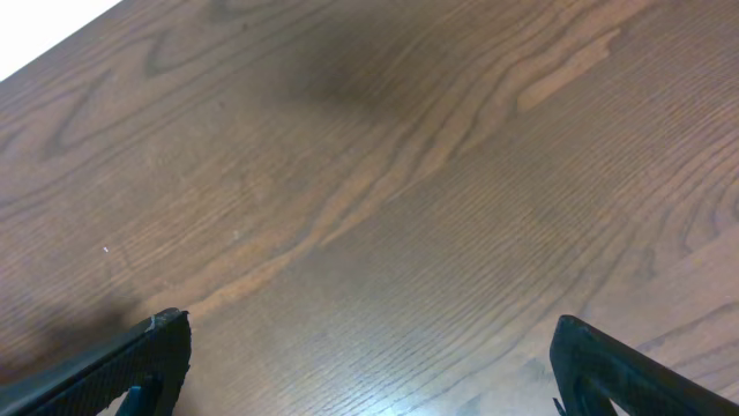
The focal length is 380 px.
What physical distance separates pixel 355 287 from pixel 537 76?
260 mm

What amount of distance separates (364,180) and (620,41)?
274 millimetres

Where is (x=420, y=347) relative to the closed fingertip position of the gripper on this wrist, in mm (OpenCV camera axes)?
(48, 88, 233)

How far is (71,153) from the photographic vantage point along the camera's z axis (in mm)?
392

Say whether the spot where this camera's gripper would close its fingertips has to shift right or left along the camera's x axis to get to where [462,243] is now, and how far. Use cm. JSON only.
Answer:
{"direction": "right", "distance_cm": 8.7}

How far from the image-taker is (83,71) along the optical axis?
1.324 ft

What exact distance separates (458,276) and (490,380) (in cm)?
9.1

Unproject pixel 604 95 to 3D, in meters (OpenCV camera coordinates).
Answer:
(0.219, -0.102, 0.342)

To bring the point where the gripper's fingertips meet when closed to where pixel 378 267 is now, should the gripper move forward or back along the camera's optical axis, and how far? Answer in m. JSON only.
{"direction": "forward", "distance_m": 0.247}

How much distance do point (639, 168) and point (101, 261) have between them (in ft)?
1.694

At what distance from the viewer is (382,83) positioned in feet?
1.201

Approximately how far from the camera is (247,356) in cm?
34.2

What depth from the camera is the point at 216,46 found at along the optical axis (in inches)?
15.40

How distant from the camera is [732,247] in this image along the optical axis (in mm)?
313

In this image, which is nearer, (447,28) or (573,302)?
(573,302)

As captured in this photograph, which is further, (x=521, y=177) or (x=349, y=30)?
(x=349, y=30)

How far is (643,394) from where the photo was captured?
0.206 feet

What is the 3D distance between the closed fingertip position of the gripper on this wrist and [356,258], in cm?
25.0

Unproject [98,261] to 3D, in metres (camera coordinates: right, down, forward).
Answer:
(-0.267, 0.055, 0.371)

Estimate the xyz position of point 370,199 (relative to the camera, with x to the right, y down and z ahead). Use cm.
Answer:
(0.4, -0.7, 35.1)

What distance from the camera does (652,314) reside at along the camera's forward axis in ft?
1.022

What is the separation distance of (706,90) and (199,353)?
0.520 metres

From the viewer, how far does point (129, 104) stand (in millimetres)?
392

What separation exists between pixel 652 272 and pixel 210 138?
0.425m
